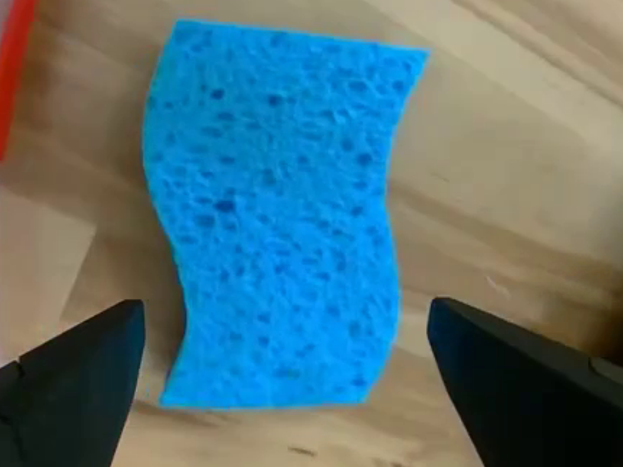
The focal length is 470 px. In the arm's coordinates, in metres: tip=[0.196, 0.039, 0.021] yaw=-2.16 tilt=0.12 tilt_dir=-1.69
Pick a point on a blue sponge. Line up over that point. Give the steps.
Blue sponge: at (278, 214)
Spot straight below the gripper: (279, 275)
Gap right in the picture ≈ -0.001 m
Gap up in the picture ≈ 0.017 m
Picture right, in the arm's axes = (cos(yaw), sin(yaw)) = (cos(-2.16), sin(-2.16)) = (-0.556, -0.831)
Picture up, in the arm's axes = (-sin(yaw), cos(yaw)) = (0.831, -0.556)
Move = gap right × picture right + gap up × picture up = -0.001 × (-0.556, -0.831) + 0.017 × (0.831, -0.556) = (0.015, -0.009) m
Goal = tip + move = (0.196, 0.039) + (0.015, -0.009) = (0.211, 0.030) m
Distance to move = √(0.015² + (-0.009)²) = 0.017 m
Lined up before moving (within 0.02 m)? 0.017 < 0.02, so yes
